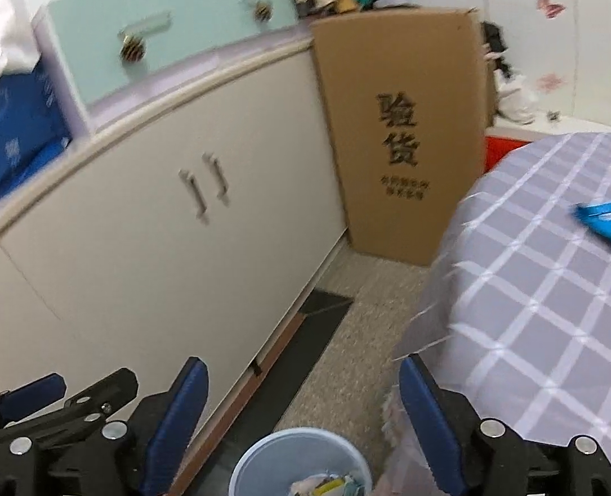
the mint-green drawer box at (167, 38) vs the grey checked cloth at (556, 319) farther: mint-green drawer box
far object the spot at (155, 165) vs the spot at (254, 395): spot at (254, 395)
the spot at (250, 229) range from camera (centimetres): 82.3
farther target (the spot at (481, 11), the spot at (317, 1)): spot at (481, 11)
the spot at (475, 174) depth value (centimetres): 87.4
